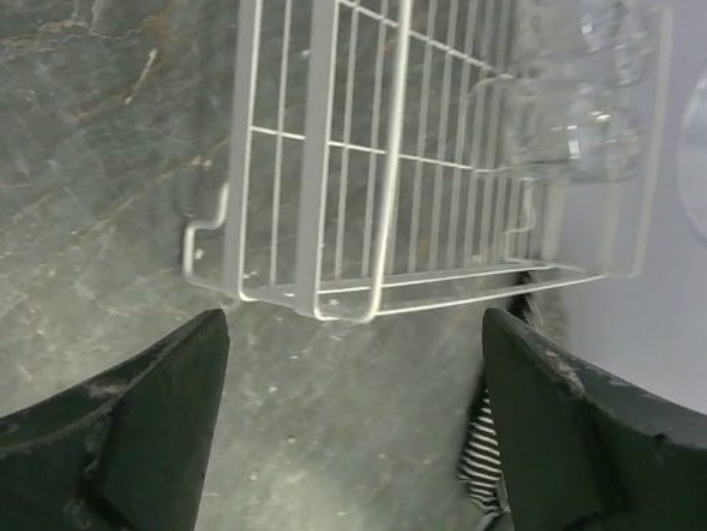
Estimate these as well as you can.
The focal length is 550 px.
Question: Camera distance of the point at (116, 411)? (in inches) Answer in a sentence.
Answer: It's roughly 3.3 inches from the lens.

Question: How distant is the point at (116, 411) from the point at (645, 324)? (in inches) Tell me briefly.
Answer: About 30.4 inches.

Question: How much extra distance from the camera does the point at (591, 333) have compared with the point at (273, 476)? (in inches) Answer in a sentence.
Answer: The point at (591, 333) is farther by 15.4 inches.

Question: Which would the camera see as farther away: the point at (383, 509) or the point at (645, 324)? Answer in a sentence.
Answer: It would be the point at (645, 324).

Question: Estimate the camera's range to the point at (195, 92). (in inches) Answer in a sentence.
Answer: It's about 12.1 inches away.

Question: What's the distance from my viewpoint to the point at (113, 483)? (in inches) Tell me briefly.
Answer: About 3.2 inches.

